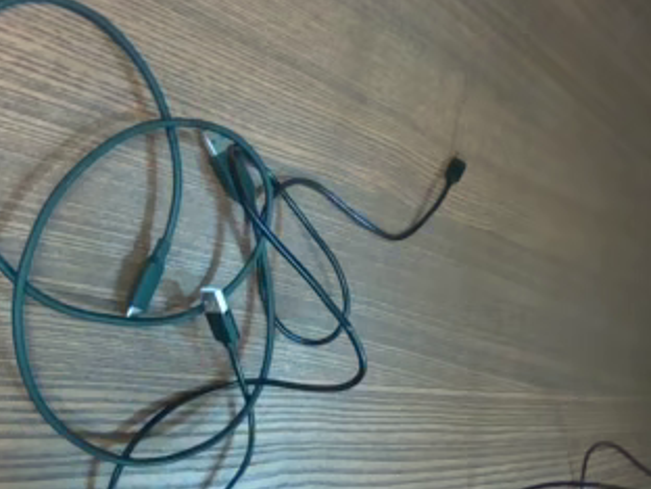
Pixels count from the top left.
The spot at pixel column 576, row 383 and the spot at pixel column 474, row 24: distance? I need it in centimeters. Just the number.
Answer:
34.1
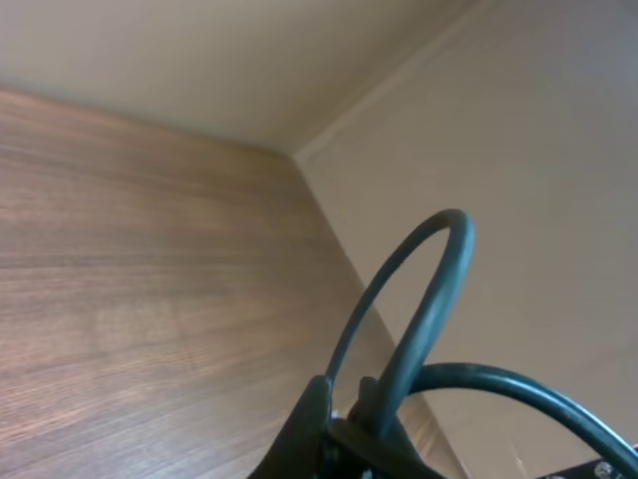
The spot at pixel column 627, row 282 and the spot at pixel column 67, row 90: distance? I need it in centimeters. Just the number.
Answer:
86.6
